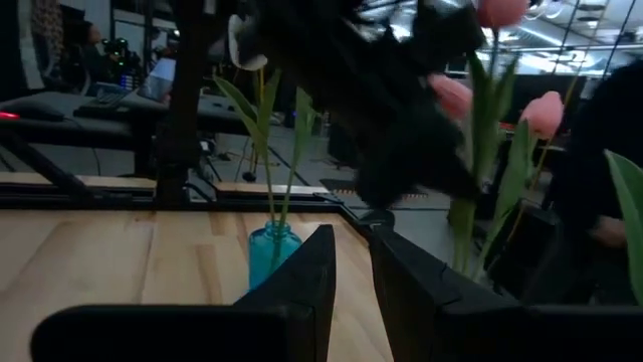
Operator: How far does the camera sit from the spot at pixel [71, 280]? Give it in meters. Just the number.
Robot: 0.40
Operator: How much distance separates the camera from the spot at pixel [446, 285]? Give it in meters. Just the number.
Robot: 0.07
Operator: Is the spot at pixel [222, 255] further away from the camera than the spot at pixel [2, 65]? (yes/no)
Robot: no
Operator: Give me the range from the camera to the spot at pixel [422, 228]. Give it in meters. Just the number.
Robot: 3.02
Operator: Given 1.7 metres, is the spot at pixel [10, 69] nearer the camera than that? (yes/no)
Robot: no
Operator: camera to the spot at pixel [16, 51] distance pls
Give it in meters. Just the number.
Robot: 3.63
